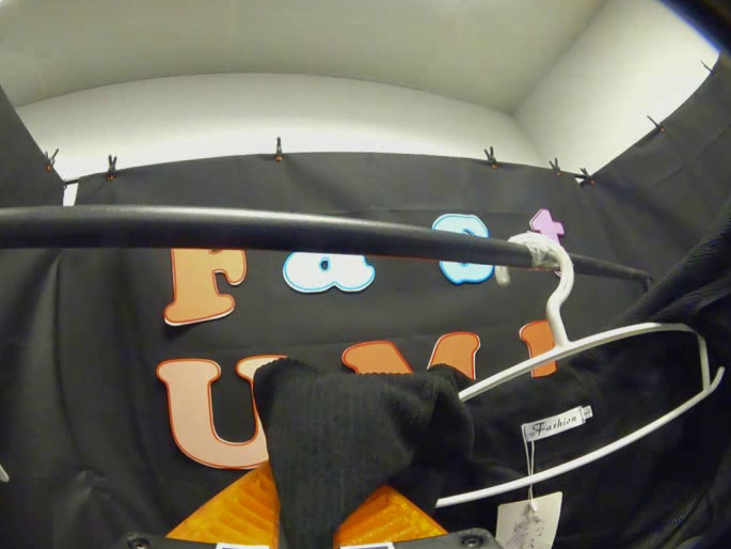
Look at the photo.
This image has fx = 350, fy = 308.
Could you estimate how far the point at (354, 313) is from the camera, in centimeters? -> 80 cm
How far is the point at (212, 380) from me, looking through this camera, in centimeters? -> 67 cm
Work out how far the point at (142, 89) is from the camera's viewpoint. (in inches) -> 57 in
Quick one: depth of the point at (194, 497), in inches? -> 22 in
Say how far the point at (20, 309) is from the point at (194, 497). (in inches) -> 26 in
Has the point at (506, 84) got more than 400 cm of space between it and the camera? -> No
